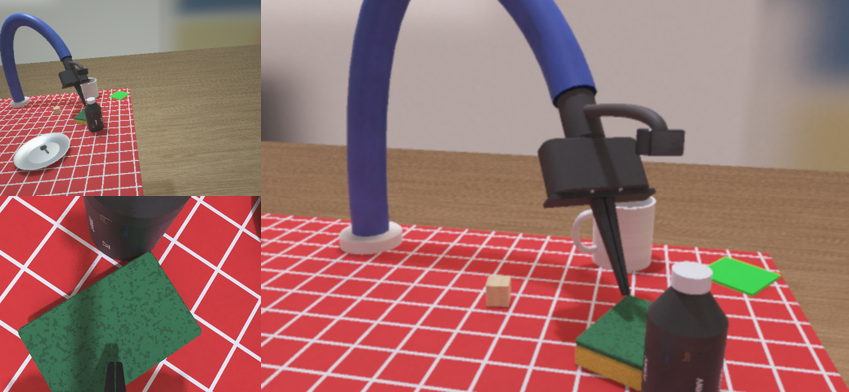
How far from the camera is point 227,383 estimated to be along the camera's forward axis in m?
0.20

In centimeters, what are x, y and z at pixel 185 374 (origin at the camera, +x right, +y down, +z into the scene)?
(4.5, 6.5, 20.0)

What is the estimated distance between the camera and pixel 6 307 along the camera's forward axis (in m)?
0.19

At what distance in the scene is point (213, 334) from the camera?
0.21 meters

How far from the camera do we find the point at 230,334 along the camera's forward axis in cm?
20.7

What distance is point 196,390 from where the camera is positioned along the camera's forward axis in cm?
20.0

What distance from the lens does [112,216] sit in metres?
0.12

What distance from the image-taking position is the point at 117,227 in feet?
0.42

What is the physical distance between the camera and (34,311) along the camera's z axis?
19.1cm

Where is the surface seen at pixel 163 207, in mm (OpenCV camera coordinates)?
(15, -41, 112)

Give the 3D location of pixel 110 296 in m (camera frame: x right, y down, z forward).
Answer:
(-0.015, 0.002, 0.171)

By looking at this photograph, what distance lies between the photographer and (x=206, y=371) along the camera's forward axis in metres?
0.20

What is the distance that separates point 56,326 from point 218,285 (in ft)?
0.46
